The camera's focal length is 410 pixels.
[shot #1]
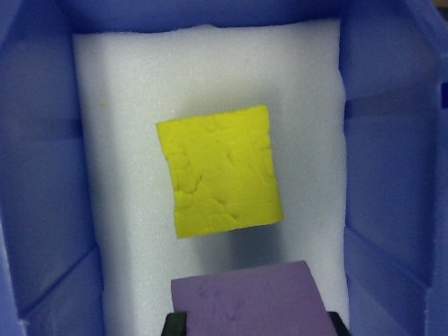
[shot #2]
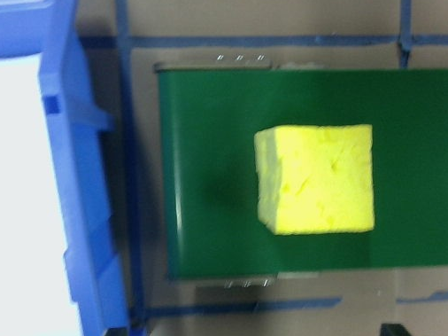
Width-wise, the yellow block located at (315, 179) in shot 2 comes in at 74 millimetres.
